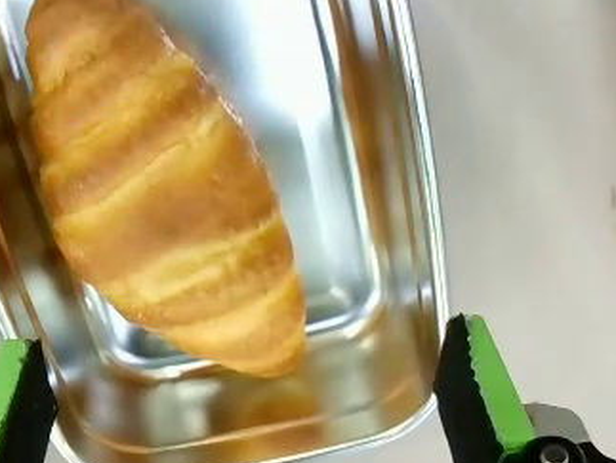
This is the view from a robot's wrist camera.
**Not the pixel distance, the real one: how far is the spot at column 271, row 244 from the spot at column 353, row 456? Reply in plain English.**
Approximately 13.9 cm.

**Not the pixel distance, the real one: how far is the spot at column 502, row 162 from the spot at column 166, row 387? Reply in plain English.**
Approximately 14.7 cm.

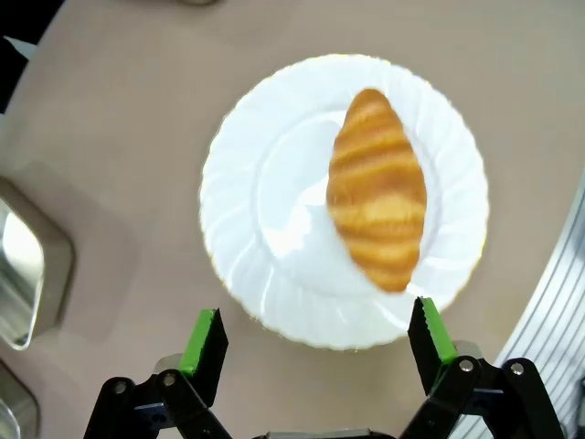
**Not the pixel distance, the real one: how far is the spot at column 77, row 209 from the spot at column 502, row 205? Reply in plain English.**
Approximately 38.5 cm.

**Not the pixel distance, the real one: how far is the spot at column 356, row 305 from the spot at column 168, row 180? Reply in plain English.**
Approximately 18.2 cm.

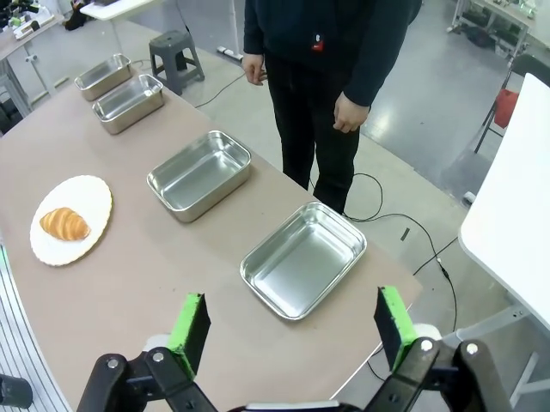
**Not the pixel distance, the real one: how far is the spot at column 113, row 229 from the spot at column 201, row 87? Reply in plain English.**
Approximately 201.7 cm.

**Not the pixel distance, the real one: how far is the spot at column 81, row 24 from the spot at column 385, row 148? Reply in plain English.**
Approximately 456.6 cm.

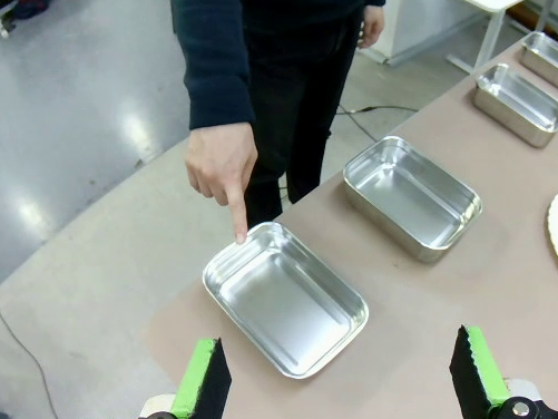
**Not the pixel distance, the real one: how far is the spot at column 498, row 391 from the spot at column 497, row 249? Reply in plain English.**
Approximately 51.7 cm.

**Not the pixel distance, the real one: how far is the spot at column 551, row 113 from the spot at column 219, row 329? Reply in plain English.**
Approximately 74.0 cm.

